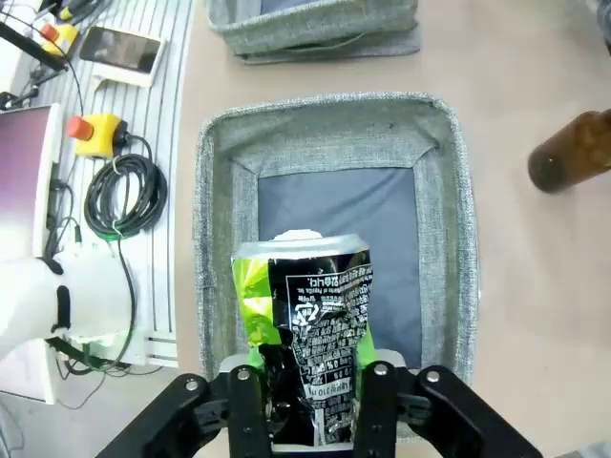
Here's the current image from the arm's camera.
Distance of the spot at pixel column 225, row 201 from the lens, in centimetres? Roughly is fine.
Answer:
34 centimetres
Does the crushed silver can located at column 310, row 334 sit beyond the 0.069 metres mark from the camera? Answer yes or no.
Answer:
Yes
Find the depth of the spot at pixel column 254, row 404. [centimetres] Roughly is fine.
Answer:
9 centimetres
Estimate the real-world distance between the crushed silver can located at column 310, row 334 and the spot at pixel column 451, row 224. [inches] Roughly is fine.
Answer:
9 inches
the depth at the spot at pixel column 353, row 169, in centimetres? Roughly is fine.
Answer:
34 centimetres
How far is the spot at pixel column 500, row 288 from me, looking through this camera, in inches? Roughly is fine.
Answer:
12 inches
